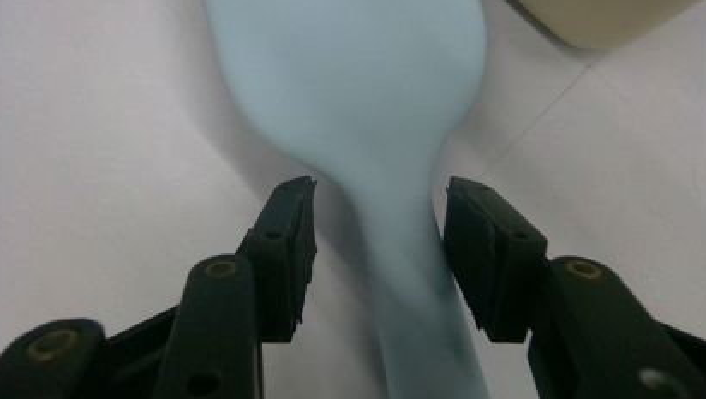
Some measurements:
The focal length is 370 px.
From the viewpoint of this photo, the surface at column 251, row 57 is 7.7 cm away.
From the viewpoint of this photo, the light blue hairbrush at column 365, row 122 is 7.8 cm away.
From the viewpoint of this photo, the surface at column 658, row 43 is 13.4 cm away.
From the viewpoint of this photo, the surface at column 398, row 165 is 8.0 cm away.
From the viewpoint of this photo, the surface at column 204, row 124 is 12.4 cm away.
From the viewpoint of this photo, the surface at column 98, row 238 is 11.9 cm away.
